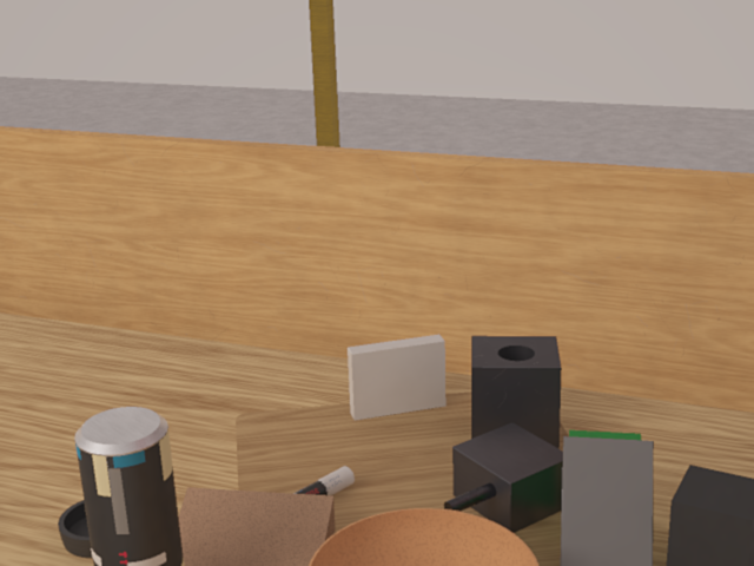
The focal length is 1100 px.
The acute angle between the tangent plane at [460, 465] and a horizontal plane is 90°.
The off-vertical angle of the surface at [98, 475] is 0°.
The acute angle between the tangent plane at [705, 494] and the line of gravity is 90°.
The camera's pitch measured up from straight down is 69°.
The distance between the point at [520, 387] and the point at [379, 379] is 12.4 cm.
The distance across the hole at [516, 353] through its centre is 2.9 cm.
